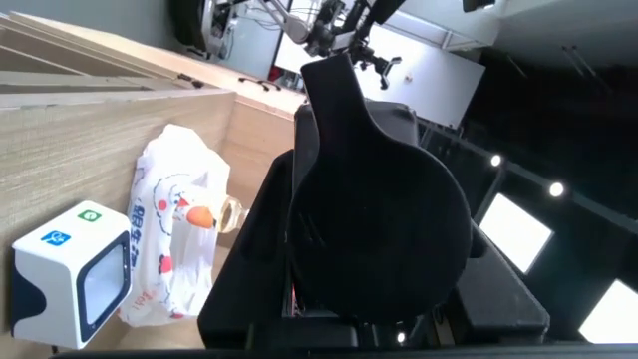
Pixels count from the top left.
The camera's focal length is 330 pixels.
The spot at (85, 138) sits 318 millimeters from the camera.
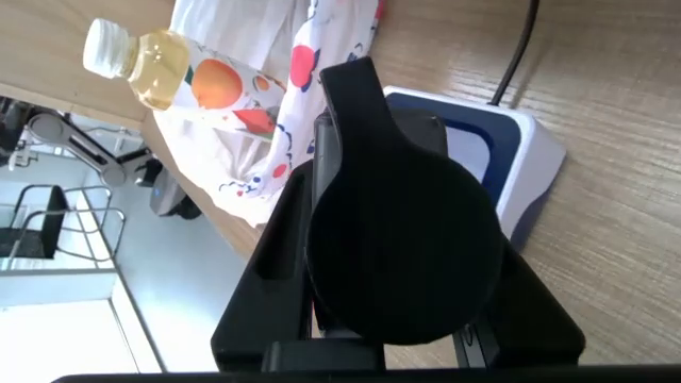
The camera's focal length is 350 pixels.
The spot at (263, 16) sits 387 millimeters from the camera.
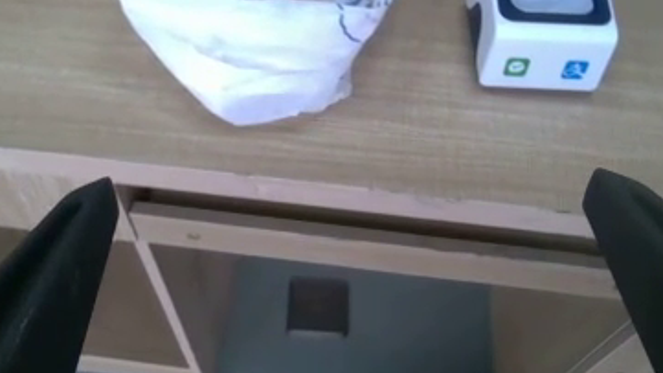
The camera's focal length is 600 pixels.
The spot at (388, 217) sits 502 millimeters from the camera.
